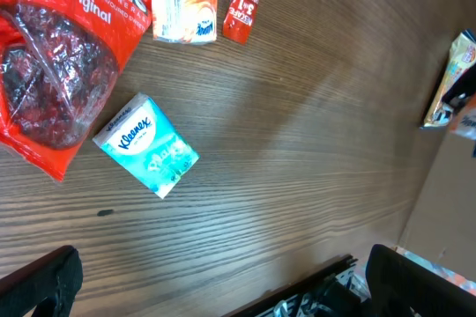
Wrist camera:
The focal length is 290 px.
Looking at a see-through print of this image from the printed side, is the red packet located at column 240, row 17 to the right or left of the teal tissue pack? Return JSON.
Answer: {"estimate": "right"}
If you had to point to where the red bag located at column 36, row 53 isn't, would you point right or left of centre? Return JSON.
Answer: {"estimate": "right"}
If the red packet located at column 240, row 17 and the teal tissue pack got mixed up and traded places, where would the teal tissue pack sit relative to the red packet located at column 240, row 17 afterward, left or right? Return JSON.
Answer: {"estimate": "right"}
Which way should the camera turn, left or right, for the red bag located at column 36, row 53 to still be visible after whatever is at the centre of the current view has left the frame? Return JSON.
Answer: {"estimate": "left"}
